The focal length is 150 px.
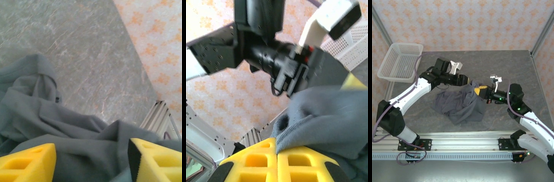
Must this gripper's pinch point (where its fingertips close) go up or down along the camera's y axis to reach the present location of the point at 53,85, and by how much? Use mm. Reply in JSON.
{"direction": "up", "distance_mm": 45}

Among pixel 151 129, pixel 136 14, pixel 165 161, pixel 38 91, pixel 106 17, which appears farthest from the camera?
pixel 136 14

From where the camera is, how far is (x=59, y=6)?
39.2 cm

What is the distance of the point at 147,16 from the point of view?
59.4 centimetres

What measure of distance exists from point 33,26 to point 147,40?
48.4cm

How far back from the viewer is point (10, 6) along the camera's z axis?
0.998 feet

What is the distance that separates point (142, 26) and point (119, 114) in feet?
1.302

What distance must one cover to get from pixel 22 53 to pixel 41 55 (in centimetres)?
3.9

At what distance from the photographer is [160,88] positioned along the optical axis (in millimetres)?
694

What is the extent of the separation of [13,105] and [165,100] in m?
0.672

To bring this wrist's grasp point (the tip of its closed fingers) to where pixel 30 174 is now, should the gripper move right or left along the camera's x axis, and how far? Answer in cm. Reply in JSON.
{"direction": "left", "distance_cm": 2.4}

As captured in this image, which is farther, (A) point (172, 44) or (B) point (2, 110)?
(A) point (172, 44)

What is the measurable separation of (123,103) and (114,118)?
0.068 metres

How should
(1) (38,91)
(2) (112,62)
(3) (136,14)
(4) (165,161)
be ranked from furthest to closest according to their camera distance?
1. (3) (136,14)
2. (2) (112,62)
3. (1) (38,91)
4. (4) (165,161)

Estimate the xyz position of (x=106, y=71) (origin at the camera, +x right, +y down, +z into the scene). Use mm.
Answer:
(46, -59, 463)

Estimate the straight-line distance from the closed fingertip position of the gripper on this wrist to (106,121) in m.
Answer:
0.334

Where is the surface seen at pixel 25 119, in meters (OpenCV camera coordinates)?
(-0.101, 0.043, 0.227)

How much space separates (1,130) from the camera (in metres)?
0.228

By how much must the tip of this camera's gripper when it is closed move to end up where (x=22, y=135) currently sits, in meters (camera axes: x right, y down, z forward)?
(-0.108, 0.035, 0.137)

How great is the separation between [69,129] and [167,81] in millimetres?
572

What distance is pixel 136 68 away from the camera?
0.596m

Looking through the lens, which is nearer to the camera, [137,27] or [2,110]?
[2,110]

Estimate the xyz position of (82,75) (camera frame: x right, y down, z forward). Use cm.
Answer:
(-2.3, -4.0, 39.6)

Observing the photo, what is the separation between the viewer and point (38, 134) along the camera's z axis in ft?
0.740

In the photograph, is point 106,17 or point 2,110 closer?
point 2,110

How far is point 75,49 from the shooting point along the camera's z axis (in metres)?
0.398

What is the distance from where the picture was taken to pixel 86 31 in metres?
0.443
